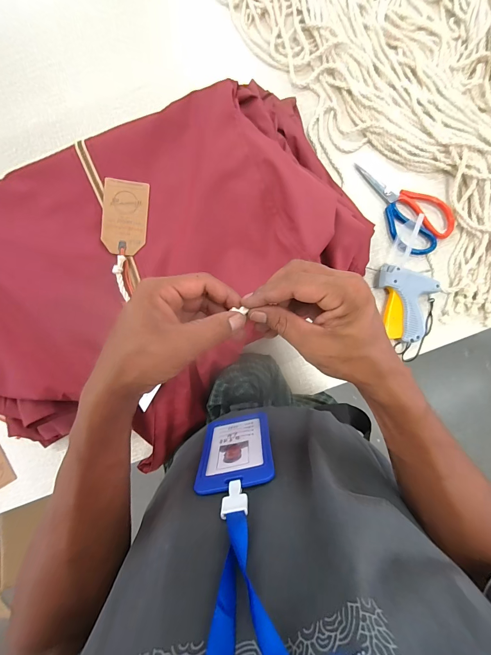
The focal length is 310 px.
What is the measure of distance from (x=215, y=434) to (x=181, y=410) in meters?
0.104

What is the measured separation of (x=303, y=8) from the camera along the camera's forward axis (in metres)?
0.531

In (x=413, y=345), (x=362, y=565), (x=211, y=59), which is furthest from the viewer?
(x=211, y=59)

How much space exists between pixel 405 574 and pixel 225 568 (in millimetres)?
101

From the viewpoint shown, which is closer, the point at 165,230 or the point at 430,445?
the point at 430,445

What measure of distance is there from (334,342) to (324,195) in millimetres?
245

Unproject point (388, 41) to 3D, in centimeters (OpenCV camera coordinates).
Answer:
(24.3, -48.5, 51.9)

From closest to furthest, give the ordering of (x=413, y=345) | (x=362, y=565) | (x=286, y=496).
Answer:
(x=362, y=565) < (x=286, y=496) < (x=413, y=345)

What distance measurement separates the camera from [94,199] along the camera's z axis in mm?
415

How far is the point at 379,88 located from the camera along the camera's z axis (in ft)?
1.699

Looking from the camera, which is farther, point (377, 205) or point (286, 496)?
point (377, 205)

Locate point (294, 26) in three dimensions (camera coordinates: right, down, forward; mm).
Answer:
(86, -525, 534)

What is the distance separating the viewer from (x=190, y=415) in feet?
1.467

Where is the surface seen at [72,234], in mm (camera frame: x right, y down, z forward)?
(-231, -124, 408)

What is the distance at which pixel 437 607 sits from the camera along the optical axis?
0.507 feet

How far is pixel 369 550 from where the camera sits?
0.178 metres

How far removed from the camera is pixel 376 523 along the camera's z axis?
0.204 meters

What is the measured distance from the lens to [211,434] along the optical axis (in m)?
0.332

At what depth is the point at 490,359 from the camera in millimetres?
1234

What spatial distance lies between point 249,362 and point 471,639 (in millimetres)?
320

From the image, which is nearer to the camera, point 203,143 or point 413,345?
point 203,143

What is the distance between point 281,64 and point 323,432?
61.4 centimetres

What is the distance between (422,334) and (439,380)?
987 millimetres
